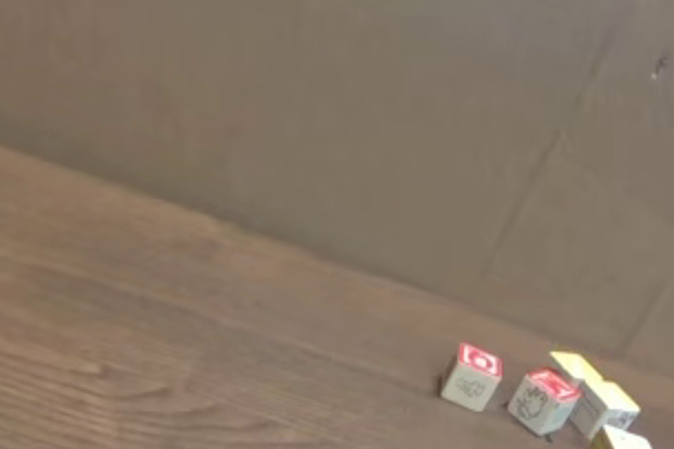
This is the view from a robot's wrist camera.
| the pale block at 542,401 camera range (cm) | 47.6 |
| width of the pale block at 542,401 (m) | 0.036 |
